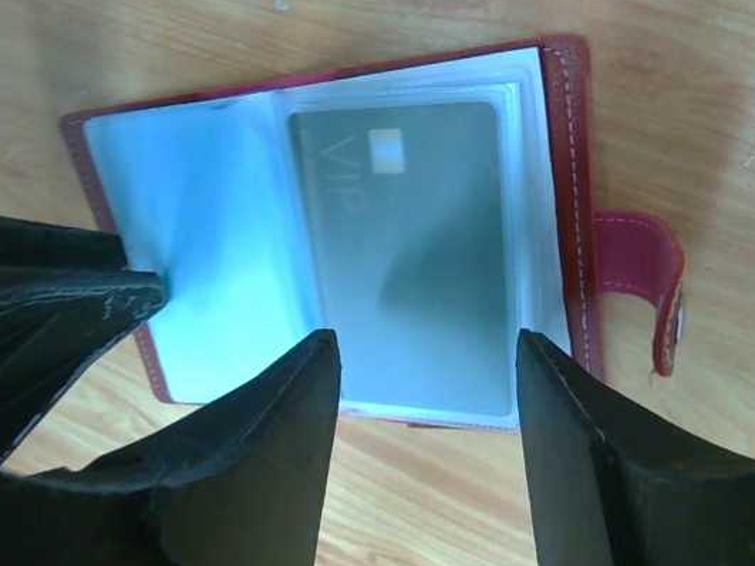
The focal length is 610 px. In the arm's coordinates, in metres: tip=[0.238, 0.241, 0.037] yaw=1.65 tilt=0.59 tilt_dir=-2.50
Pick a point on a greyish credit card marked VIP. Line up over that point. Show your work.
Greyish credit card marked VIP: pixel (411, 249)
Going straight down, the gripper lands at: (426, 316)
Offset right in the picture ~ -0.004 m
Offset up in the picture ~ 0.018 m
Picture right, in the arm's axes = (cos(yaw), sin(yaw)) = (cos(1.65), sin(1.65)) = (-0.079, 0.997)
Picture up, in the arm's axes = (-sin(yaw), cos(yaw)) = (-0.997, -0.079)
Move = offset right * picture right + offset up * picture up = -0.004 * (-0.079, 0.997) + 0.018 * (-0.997, -0.079) = (-0.018, -0.005) m
Goal = tip + move = (0.238, 0.241) + (-0.018, -0.005) = (0.220, 0.236) m
Distance to move = sqrt((-0.018)**2 + (-0.005)**2) = 0.019 m
Lined up already (within 0.02 m)? 0.019 < 0.02, so yes
